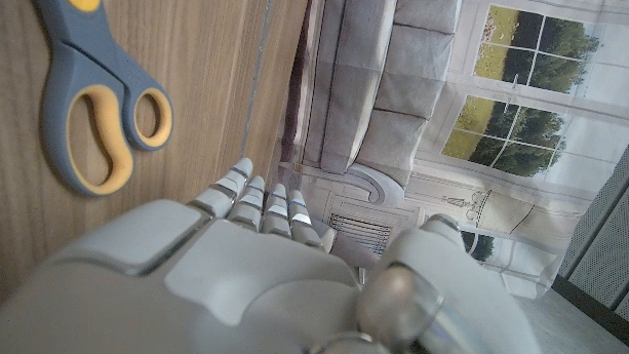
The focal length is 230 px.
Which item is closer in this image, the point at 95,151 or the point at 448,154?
the point at 95,151

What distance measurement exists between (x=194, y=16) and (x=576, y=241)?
1853 mm

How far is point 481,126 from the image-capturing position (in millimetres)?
553

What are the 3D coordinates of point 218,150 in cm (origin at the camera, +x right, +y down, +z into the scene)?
(-13.0, -3.3, 31.3)

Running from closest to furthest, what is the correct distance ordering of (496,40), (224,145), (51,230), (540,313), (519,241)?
(51,230)
(224,145)
(496,40)
(519,241)
(540,313)

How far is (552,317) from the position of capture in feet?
3.029

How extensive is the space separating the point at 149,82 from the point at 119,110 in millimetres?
28

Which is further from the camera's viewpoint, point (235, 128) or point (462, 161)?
point (462, 161)

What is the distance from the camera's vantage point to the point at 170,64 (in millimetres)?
191

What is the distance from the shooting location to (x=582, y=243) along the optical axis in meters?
1.142

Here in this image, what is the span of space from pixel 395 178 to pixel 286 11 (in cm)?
45.4

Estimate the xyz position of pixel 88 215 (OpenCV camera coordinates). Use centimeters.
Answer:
(-14.9, 2.4, 15.4)

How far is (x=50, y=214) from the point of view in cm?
13.2

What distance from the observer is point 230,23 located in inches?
10.21

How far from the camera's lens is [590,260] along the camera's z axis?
1.086 meters

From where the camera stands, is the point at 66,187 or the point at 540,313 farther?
the point at 540,313

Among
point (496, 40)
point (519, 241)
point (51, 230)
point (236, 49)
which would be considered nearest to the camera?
point (51, 230)

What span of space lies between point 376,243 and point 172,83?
0.616 metres

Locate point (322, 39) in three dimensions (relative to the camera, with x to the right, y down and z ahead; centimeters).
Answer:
(2.1, -31.3, 57.1)

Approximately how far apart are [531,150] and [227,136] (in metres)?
0.696

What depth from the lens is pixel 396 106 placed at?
0.594m

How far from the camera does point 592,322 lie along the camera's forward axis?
0.991 m

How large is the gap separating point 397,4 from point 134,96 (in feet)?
1.942
